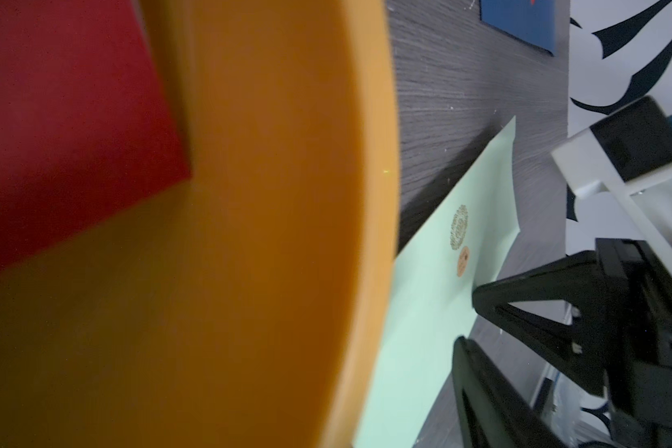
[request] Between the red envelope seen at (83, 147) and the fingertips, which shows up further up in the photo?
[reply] the red envelope seen at (83, 147)
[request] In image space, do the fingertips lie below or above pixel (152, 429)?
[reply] above
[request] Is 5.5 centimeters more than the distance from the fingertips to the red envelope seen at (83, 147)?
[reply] no
